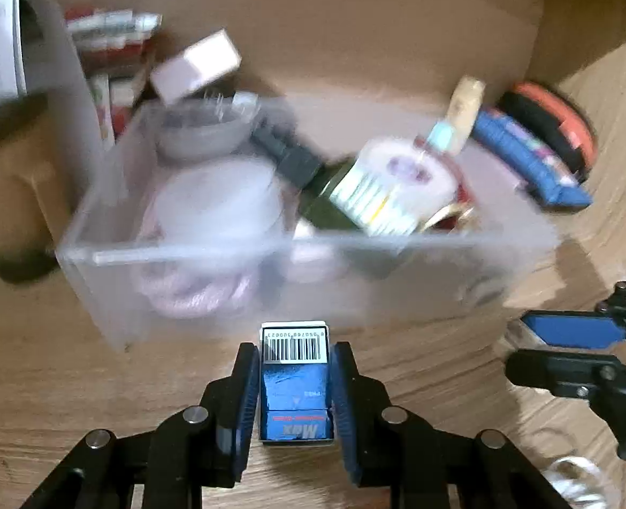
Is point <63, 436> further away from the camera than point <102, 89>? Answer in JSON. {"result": false}
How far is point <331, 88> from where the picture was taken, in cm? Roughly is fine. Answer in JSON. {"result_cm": 34}
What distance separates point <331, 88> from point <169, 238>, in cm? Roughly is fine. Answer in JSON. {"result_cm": 29}
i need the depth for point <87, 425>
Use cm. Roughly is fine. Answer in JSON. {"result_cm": 12}
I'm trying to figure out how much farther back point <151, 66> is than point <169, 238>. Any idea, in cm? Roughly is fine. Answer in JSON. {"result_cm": 8}
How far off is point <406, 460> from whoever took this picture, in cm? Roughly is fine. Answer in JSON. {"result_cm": 6}
